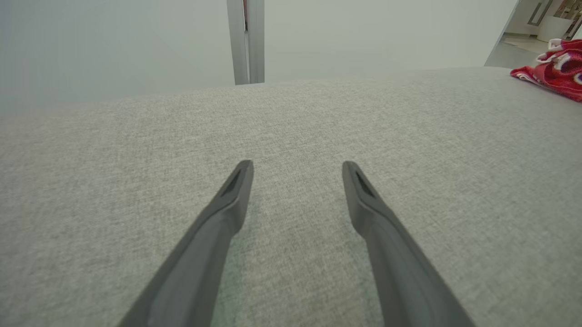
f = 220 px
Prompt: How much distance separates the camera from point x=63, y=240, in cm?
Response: 9.1 cm

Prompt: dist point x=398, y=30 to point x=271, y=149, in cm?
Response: 69.9 cm

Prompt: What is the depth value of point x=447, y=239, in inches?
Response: 4.1 in

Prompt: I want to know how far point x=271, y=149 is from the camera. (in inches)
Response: 5.9 in

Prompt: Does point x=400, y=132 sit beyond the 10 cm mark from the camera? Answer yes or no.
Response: Yes

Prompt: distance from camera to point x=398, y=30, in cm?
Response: 64.5 cm

